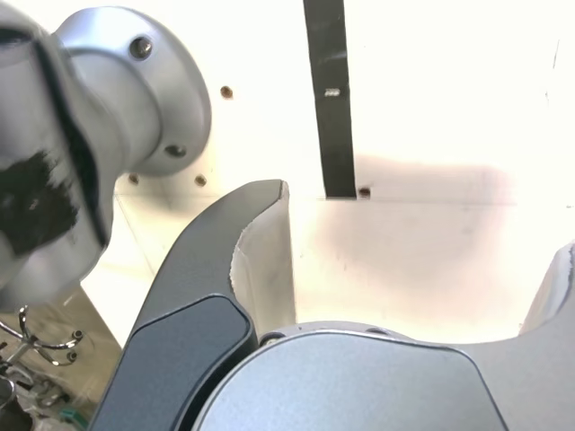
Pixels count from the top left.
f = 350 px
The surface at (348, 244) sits 25 cm from the camera.
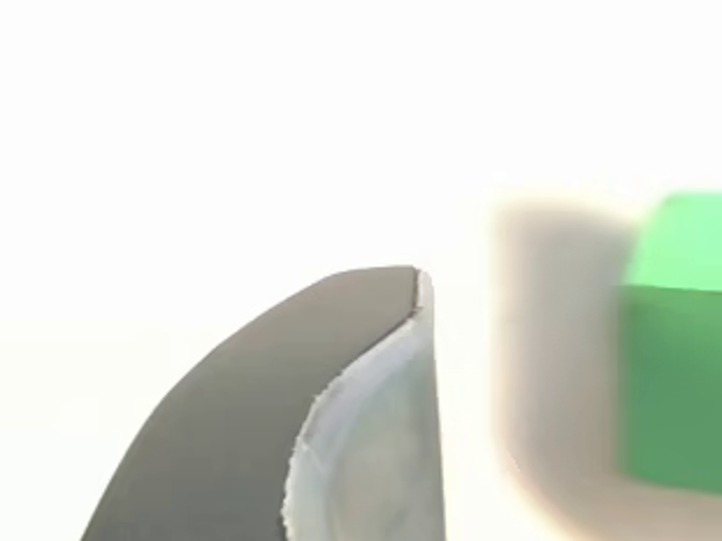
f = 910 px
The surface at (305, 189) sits 21 cm from the camera.
